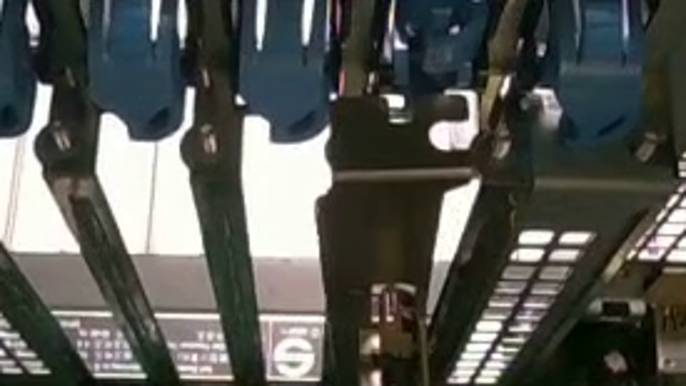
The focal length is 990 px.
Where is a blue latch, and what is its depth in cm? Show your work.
Position in the image: (283, 70)
Opposite edges: (240, 59), (330, 59)
Span in the image = 330 − 240 = 90 px
Actual span ≈ 1.2 cm
Depth = focal length × actual span / span in the image = 990 × 1.2 / 90 = 13.2 cm
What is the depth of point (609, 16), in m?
0.125
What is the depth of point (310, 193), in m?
0.261
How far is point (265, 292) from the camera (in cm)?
24.8
